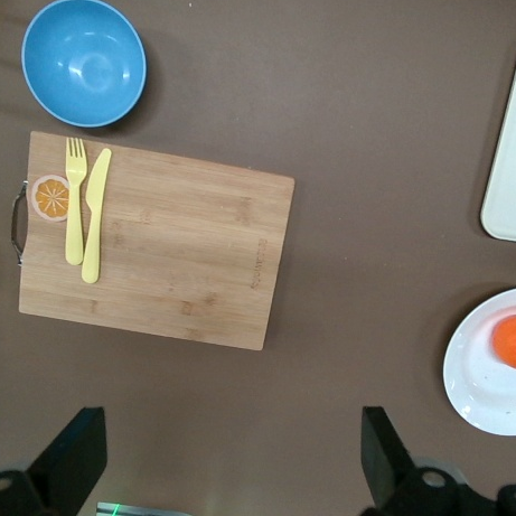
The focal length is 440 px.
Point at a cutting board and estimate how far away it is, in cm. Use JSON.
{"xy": [195, 227], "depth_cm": 55.8}
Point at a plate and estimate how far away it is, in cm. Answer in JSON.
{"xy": [506, 401], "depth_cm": 63.1}
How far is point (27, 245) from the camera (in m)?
0.56
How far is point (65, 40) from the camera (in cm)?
49.7
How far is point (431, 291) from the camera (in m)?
0.60
